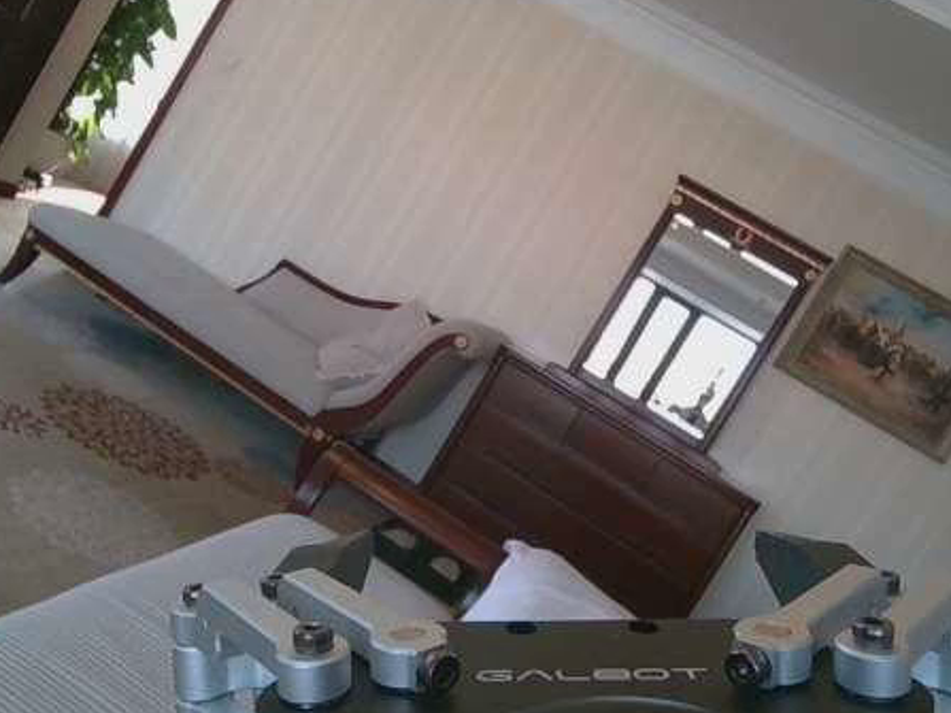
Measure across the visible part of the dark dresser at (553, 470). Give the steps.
Actual size ≈ 113.1 cm
Opposite edges: (463, 416), (716, 568)
Apparent size = √((716 - 463)² + (568 - 416)²) = 295 px
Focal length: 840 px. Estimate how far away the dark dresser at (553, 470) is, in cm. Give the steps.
Depth = focal length · actual size / apparent size = 840 · 113.1 / 295 = 322.0 cm
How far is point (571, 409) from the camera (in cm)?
326.2
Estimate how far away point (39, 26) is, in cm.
412.6
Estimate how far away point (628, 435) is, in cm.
322.7
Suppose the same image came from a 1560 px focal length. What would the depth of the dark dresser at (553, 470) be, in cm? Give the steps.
Depth = focal length · actual size / apparent size = 1560 · 113.1 / 295 = 598.1 cm
